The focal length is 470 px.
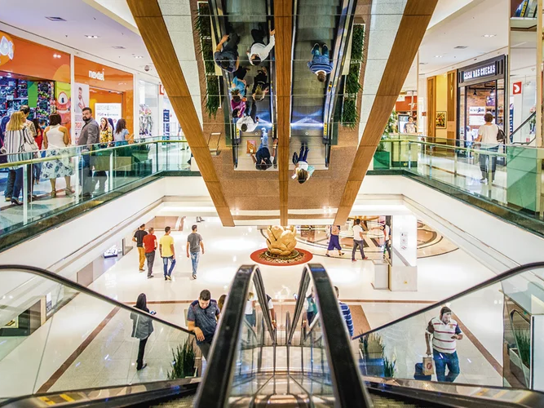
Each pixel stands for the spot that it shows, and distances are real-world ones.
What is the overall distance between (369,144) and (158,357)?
4.78 metres

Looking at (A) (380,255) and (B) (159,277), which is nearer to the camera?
(B) (159,277)

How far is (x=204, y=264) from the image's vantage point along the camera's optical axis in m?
15.4

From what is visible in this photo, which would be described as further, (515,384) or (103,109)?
(103,109)

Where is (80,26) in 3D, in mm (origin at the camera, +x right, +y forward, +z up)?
(-4989, 12235, 4620)

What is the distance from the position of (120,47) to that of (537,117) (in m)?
12.8

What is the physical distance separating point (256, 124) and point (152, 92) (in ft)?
62.9

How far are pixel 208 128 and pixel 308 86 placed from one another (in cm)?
169

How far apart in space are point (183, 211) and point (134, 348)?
356 inches

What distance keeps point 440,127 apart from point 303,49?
18.8 metres

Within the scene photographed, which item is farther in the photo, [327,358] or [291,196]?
[291,196]

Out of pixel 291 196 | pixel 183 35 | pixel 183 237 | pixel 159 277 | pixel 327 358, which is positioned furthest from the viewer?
pixel 183 237

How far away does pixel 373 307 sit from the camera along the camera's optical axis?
11.7 meters

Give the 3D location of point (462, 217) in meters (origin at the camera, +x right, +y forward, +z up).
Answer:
(3.55, 8.60, -0.25)

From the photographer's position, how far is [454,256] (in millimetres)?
16274

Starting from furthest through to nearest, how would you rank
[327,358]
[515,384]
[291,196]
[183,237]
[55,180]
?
[183,237] > [291,196] > [55,180] > [515,384] > [327,358]

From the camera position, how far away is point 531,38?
781cm

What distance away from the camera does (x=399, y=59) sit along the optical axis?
5.68 meters

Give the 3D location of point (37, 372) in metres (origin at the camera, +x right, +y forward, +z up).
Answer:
(-1.74, 3.51, -1.25)

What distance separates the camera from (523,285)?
4421 mm

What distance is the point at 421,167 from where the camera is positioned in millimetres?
11457

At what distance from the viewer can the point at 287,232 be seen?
53.4 feet

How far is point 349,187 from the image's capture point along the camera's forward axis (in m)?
9.70
